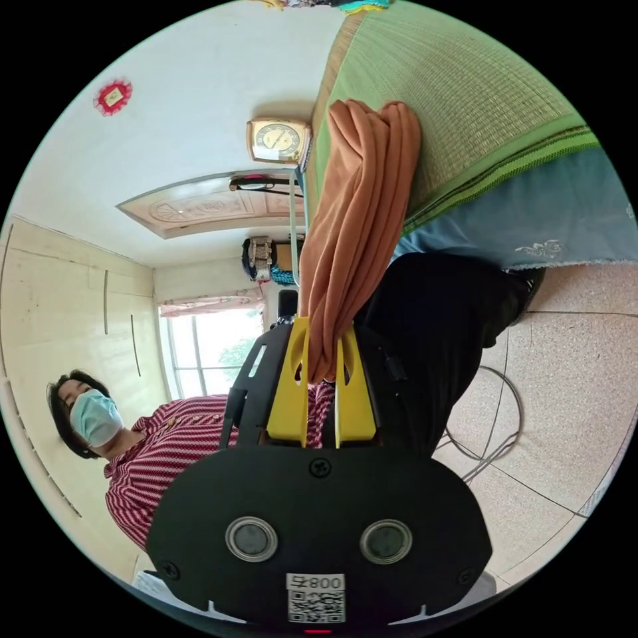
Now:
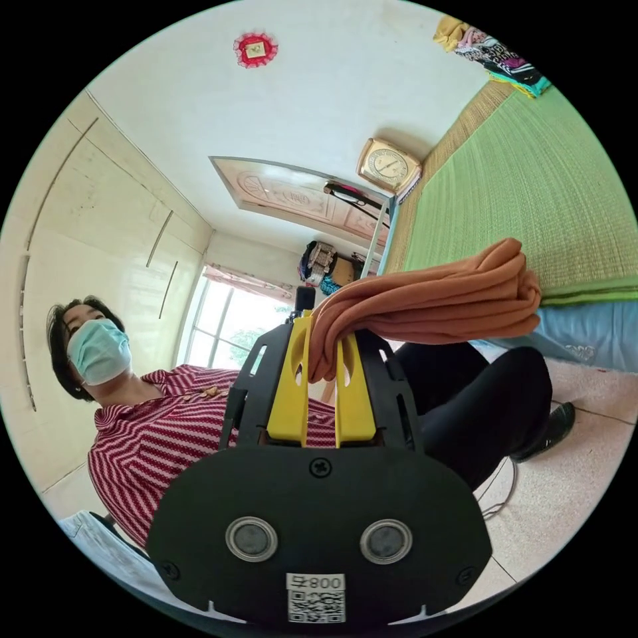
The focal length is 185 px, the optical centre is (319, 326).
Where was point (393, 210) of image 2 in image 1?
[301, 179]
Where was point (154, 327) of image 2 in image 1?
[139, 386]
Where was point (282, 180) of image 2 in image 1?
[190, 196]
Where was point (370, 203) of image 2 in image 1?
[278, 182]
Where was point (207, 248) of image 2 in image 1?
[154, 289]
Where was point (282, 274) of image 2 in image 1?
[231, 283]
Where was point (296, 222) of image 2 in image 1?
[222, 228]
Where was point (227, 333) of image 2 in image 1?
[211, 359]
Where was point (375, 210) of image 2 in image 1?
[285, 186]
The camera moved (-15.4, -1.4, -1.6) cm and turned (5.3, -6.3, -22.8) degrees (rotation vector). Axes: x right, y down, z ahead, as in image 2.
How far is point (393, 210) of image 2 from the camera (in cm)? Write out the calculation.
Same point in image 1: (301, 179)
Lens distortion: too large to triangulate
Depth ≈ 105.6 cm
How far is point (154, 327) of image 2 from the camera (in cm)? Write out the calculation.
Same point in image 1: (139, 386)
Lens distortion: too large to triangulate
Depth ≈ 228.9 cm
